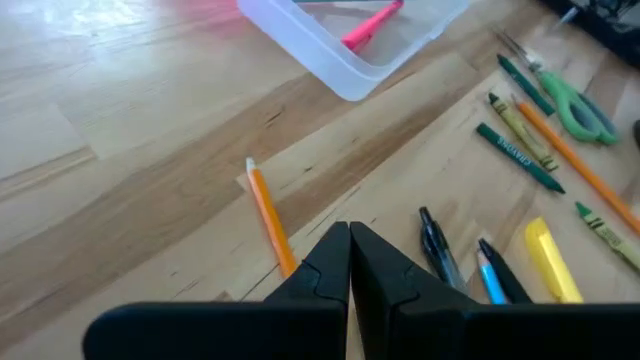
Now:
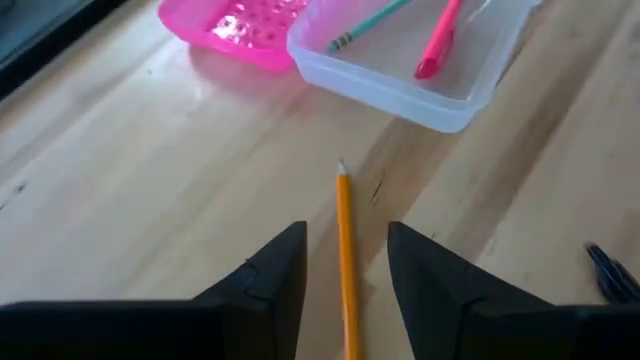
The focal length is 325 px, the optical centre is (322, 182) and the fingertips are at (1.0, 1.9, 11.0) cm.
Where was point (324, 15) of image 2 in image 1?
out of view
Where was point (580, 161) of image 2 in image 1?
[432, 156]
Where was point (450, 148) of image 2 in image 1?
[344, 112]
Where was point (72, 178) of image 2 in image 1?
out of view
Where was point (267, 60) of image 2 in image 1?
out of view
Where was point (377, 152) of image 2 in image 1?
[284, 90]
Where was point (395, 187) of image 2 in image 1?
[290, 122]
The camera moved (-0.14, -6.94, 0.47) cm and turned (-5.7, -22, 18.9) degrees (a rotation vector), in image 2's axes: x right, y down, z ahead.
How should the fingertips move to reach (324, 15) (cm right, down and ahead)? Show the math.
In image 1: out of view, so can't triangulate
Depth by eye: about 24.7 cm
Right of the camera = (x - centre x) * depth / focal length = (324 - 322) * 24.7 / 325 = 0.2 cm
Down from the camera = (y - centre y) * depth / focal length = (15 - 182) * 24.7 / 325 = -12.7 cm
From the fingertips = (right, down, depth) - fingertips = (0.2, -12.7, 24.7) - (1.0, 1.9, 11.0) = (-0.8, -14.6, 13.7) cm
Between the fingers? no
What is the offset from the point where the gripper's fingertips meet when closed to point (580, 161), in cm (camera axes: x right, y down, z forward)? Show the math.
In image 1: (432, 156)
Lens distortion: small
Without the rotation = (432, 156) rotated by (5.7, 22, -18.9) degrees = (577, 45)
Parallax in y = 45 - 161 = -116 px
Pixels from centre = 45 - 182 = -137 px
Depth = (focal length * move down - pixels from centre * move ahead) / parallax = (325 * (-6.94) - (-137) * 0.47) / (-116) = (-2255.5 - (-64.39)) / (-116) = -2191.11 / (-116) = 18.9 cm
Right of the camera: about 15.2 cm
Down from the camera: about -1.2 cm
From the fingertips = (right, down, depth) - fingertips = (15.2, -1.2, 18.9) - (1.0, 1.9, 11.0) = (14.2, -3.1, 7.9) cm
Between the fingers? no
